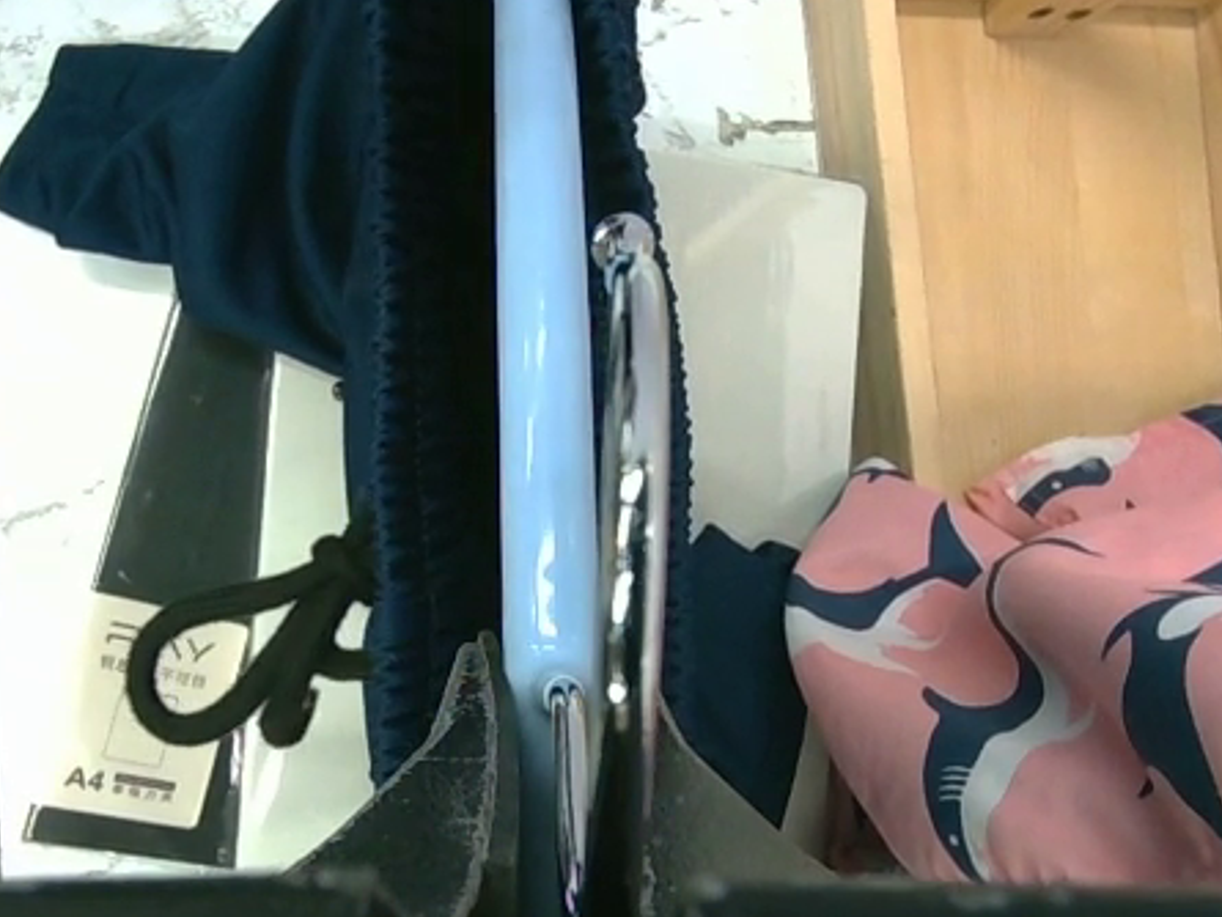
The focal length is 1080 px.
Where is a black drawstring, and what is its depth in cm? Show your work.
Location: (267, 679)
Opposite edges: (237, 585), (307, 728)
Size in pixels = sqrt((307 - 237)**2 + (728 - 585)**2) = 159 px
Physical size ~ 6.0 cm
Depth = focal length * physical size / size in pixels = 1080 * 6.0 / 159 = 40.8 cm
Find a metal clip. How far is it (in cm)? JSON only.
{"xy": [602, 742], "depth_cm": 10.8}
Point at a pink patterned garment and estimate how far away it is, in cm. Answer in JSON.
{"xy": [1165, 660], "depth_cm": 20.9}
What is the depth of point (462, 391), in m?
0.175
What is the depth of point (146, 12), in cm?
42.2
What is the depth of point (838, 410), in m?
0.450
